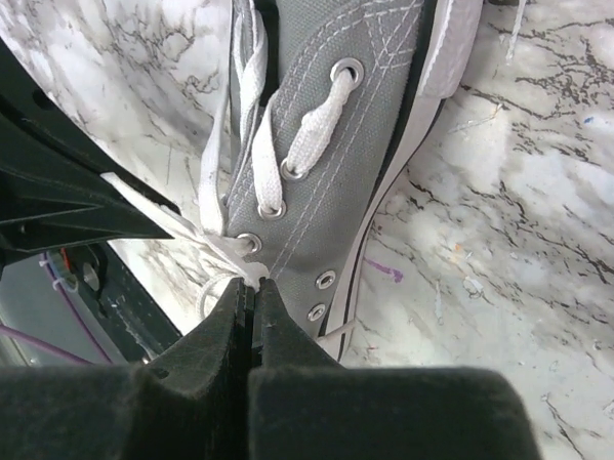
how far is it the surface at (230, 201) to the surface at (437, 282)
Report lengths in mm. roughly 92 mm
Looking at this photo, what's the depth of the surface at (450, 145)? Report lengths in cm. 16.3 cm.
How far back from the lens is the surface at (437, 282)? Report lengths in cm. The surface at (437, 282) sits about 18.7 cm away.
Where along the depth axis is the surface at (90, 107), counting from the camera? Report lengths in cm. 32.7 cm, roughly.
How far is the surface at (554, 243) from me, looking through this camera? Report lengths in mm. About 152 mm from the camera.
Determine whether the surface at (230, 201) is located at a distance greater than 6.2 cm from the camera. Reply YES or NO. YES
